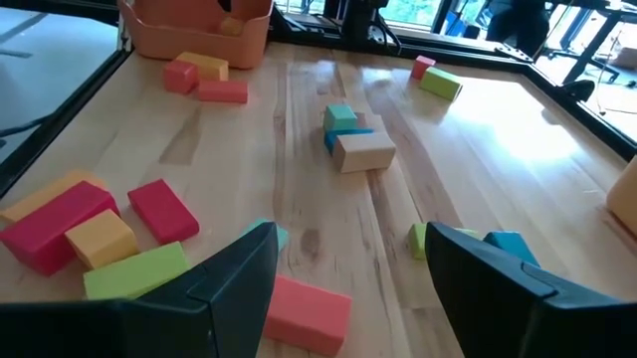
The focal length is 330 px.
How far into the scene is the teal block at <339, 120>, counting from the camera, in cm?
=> Maybe 37.3 centimeters.
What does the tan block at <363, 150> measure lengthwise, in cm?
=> Approximately 6.6 centimeters.
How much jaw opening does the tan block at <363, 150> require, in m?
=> Around 0.037 meters across.
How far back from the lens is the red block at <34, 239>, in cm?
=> Roughly 20.6 centimeters.
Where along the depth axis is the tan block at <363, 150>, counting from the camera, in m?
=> The depth is 0.336 meters.
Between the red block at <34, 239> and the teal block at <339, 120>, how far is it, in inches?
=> approx 11.1 inches
